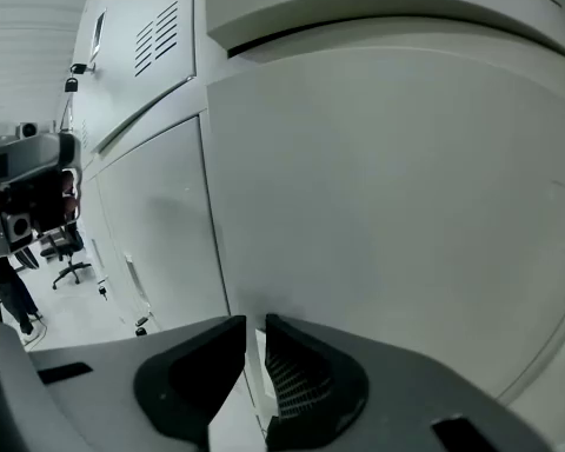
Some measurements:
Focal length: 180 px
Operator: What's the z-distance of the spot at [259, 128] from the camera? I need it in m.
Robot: 0.090 m.
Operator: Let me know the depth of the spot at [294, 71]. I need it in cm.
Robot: 7.4 cm.
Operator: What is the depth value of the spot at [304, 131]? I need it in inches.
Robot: 3.3 in.
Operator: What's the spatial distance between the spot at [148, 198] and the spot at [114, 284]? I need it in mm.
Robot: 387 mm.
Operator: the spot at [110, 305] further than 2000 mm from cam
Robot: No.
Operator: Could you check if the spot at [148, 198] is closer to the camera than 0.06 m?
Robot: No.
